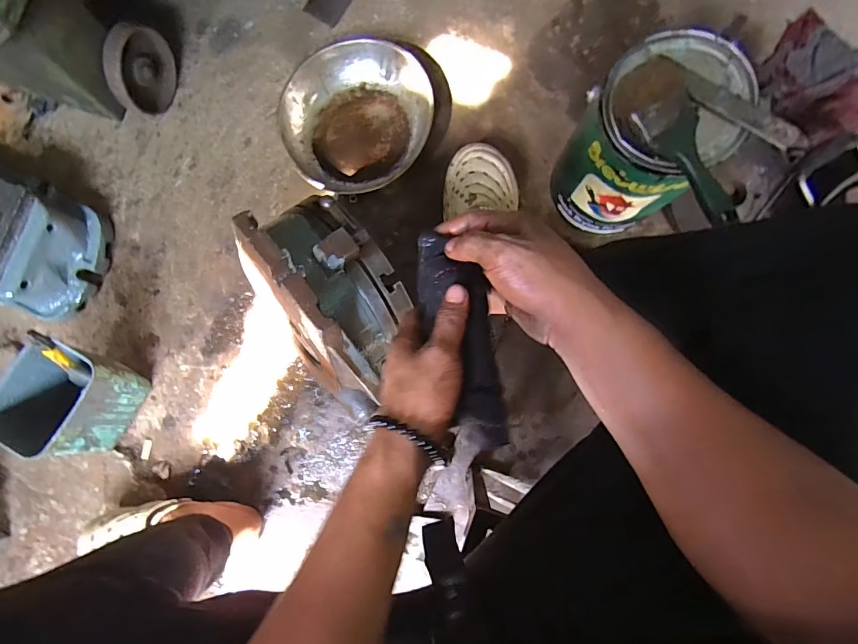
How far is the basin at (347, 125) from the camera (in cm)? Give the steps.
Opposite edges: (356, 36), (356, 193)
Physical size ≈ 26.3 cm
Apparent size = 193 - 36 = 157 px
Focal length ≈ 420 px
Distance from the camera = focal length · physical size / apparent size = 420 · 26.3 / 157 = 70.4 cm
